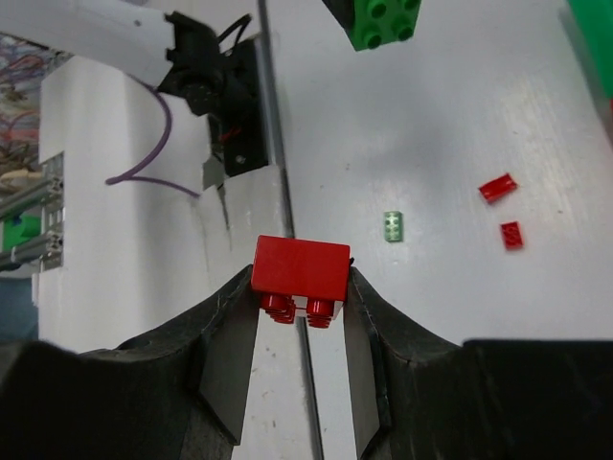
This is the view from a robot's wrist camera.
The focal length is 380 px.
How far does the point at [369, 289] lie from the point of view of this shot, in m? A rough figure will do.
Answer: Roughly 0.12 m.
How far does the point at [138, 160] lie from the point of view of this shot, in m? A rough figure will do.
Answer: Roughly 0.65 m.
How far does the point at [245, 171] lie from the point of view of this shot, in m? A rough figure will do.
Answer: Roughly 0.52 m.
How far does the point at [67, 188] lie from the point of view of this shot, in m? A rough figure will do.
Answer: Roughly 0.74 m.
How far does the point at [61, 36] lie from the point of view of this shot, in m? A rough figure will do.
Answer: Roughly 0.36 m.
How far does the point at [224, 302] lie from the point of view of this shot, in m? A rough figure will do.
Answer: Roughly 0.10 m.
